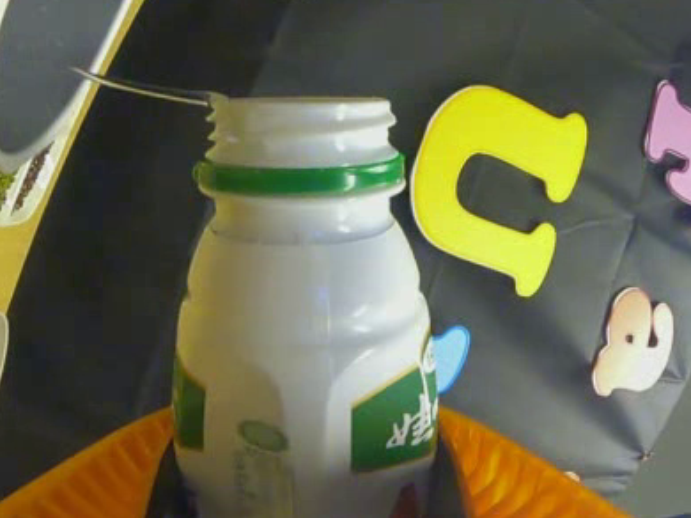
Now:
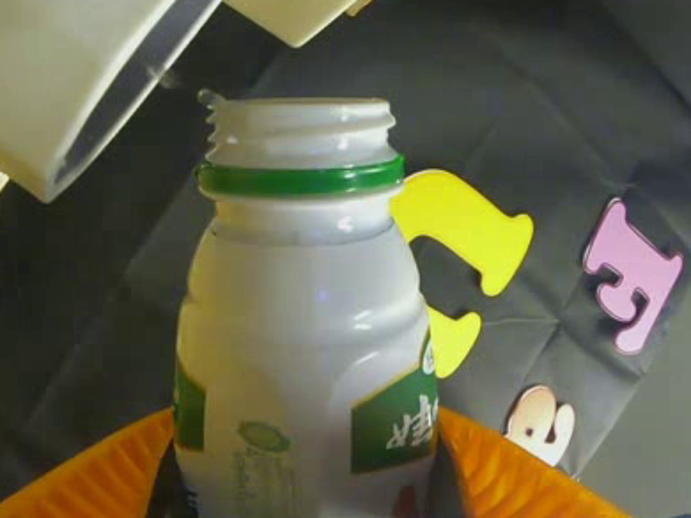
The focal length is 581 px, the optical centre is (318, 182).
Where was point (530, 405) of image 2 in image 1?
[625, 309]
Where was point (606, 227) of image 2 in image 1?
[661, 112]
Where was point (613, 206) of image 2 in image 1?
[663, 89]
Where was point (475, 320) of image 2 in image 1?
[549, 230]
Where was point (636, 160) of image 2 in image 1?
[675, 39]
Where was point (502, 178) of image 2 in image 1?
[543, 81]
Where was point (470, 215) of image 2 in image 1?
[520, 124]
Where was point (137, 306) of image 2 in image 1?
hidden
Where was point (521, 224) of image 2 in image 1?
[574, 124]
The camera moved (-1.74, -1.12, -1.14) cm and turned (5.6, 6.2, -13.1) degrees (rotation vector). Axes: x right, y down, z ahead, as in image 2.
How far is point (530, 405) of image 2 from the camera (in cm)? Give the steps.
Same point in image 1: (625, 309)
Lens distortion: too large to triangulate
Depth by eye ≈ 105.0 cm
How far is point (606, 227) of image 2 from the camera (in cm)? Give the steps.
Same point in image 1: (661, 112)
Lens distortion: too large to triangulate
Depth by eye ≈ 121.2 cm
